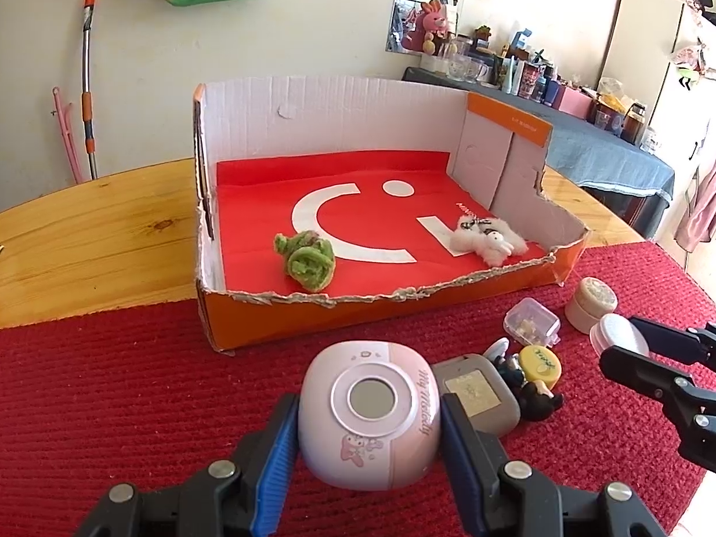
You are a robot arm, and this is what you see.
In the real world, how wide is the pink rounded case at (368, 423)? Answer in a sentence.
In reality, the pink rounded case at (368, 423) is 4.2 centimeters wide.
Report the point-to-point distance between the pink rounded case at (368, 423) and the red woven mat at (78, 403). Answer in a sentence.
In the real scene, the pink rounded case at (368, 423) and the red woven mat at (78, 403) are separated by 16.6 centimeters, point to point.
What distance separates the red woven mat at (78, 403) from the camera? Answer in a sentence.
The estimated depth of the red woven mat at (78, 403) from the camera is 14.1 centimeters.
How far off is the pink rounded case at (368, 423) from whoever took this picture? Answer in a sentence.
From where the picture was taken, the pink rounded case at (368, 423) is about 9.9 centimeters away.
